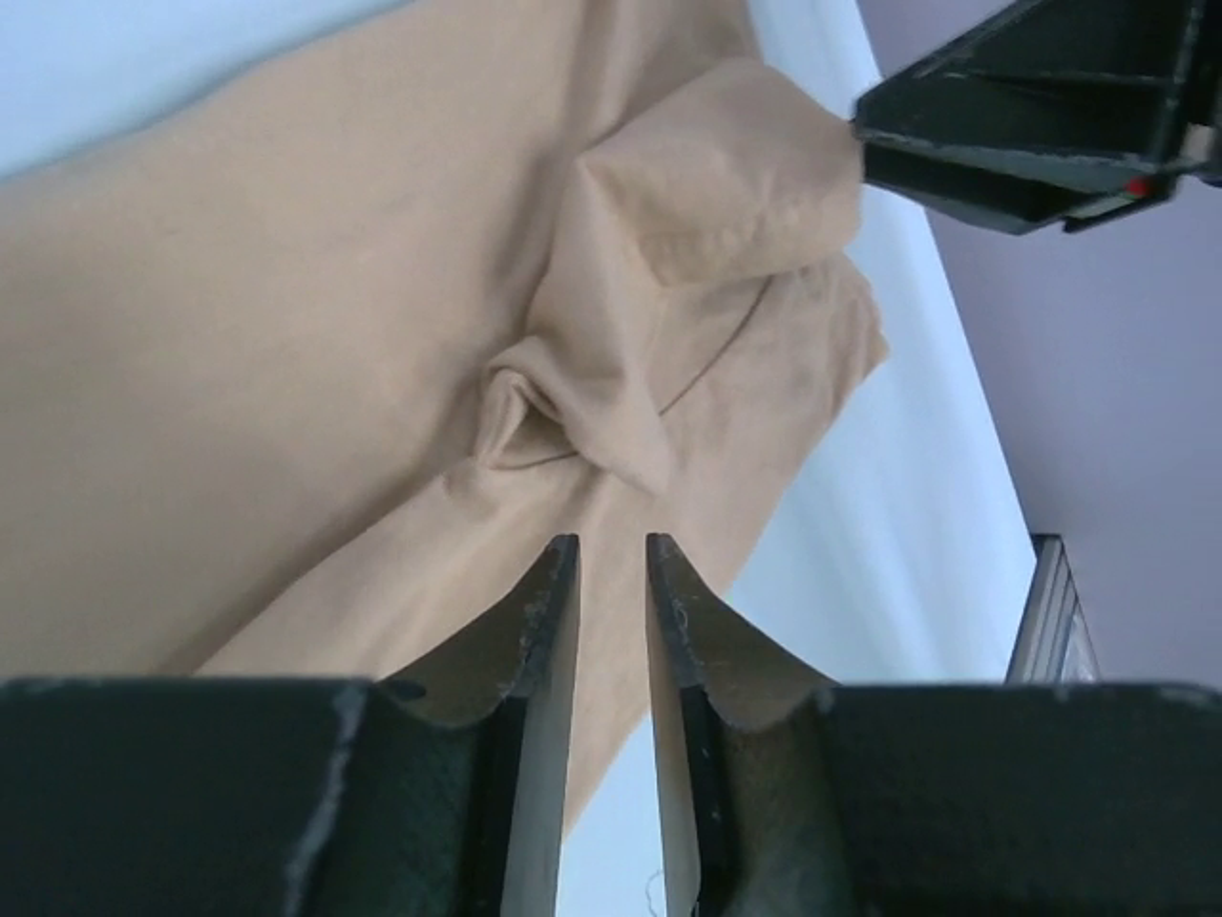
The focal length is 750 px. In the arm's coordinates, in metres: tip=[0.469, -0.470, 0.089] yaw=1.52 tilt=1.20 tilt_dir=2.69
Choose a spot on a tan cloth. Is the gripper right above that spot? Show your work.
Tan cloth: at (485, 277)
Spot straight below the gripper: (443, 546)
Error right in the image ≈ 0.013 m
Error up in the image ≈ 0.076 m
Image right, in the arm's axes = (cos(yaw), sin(yaw)) = (cos(1.52), sin(1.52)) = (0.051, 0.999)
Image up, in the arm's axes = (-sin(yaw), cos(yaw)) = (-0.999, 0.051)
Move = error right × image right + error up × image up = 0.013 × (0.051, 0.999) + 0.076 × (-0.999, 0.051) = (-0.075, 0.017) m
Goal = tip + move = (0.469, -0.470) + (-0.075, 0.017) = (0.394, -0.453) m
Length of the move = √((-0.075)² + 0.017²) = 0.077 m
Lined up (within 0.02 m)? 0.077 ≥ 0.02, so no
